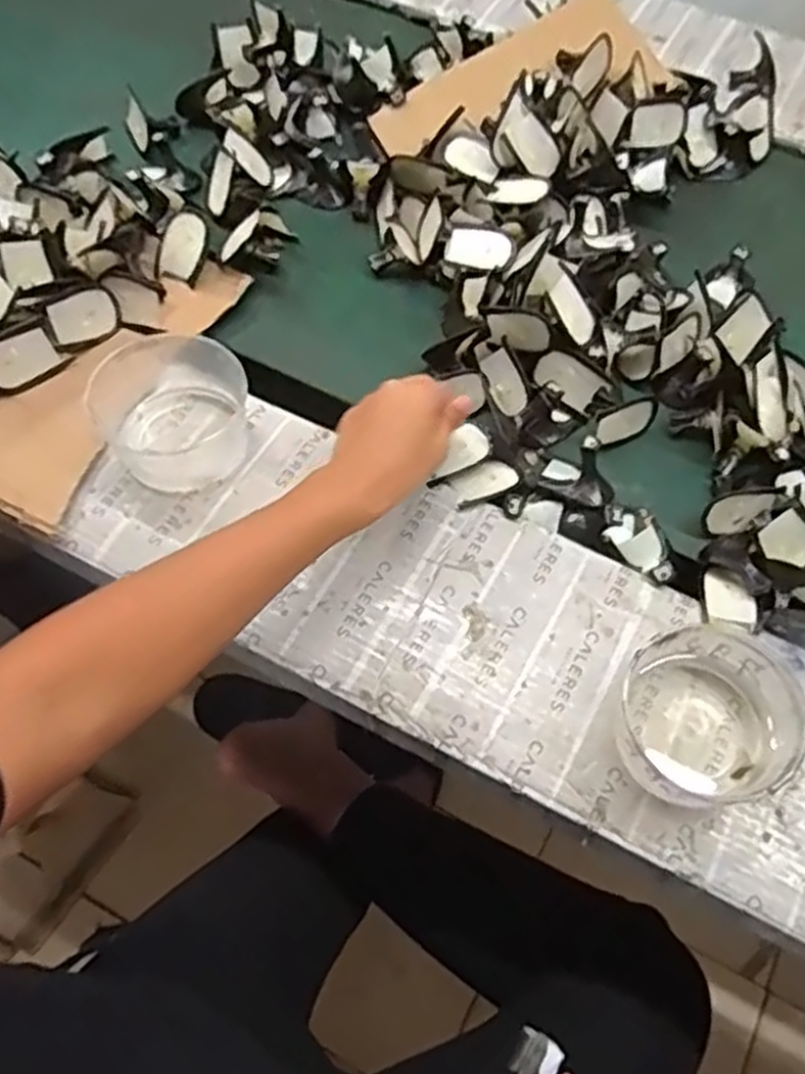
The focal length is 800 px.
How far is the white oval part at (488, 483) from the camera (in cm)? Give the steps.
Endpoints: (452, 495), (515, 470)
True size ≈ 5.6 cm
Apparent size = √((515 - 452)² + (495 - 470)²) = 68 px
Distance = focal length × true size / apparent size = 800 × 5.6 / 68 = 65.9 cm
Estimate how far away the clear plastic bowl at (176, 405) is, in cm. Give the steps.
Endpoints: (85, 401), (247, 401)
True size ≈ 12.9 cm
Apparent size = 247 - 85 = 162 px
Distance = focal length × true size / apparent size = 800 × 12.9 / 162 = 63.7 cm
